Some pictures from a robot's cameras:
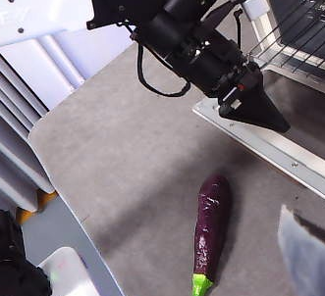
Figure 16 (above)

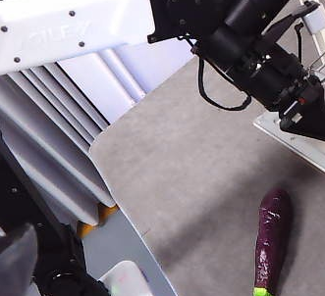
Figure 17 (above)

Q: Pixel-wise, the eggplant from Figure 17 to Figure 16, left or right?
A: left
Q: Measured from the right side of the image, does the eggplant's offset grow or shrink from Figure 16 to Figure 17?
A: shrink
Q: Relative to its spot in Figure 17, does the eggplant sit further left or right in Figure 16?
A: left
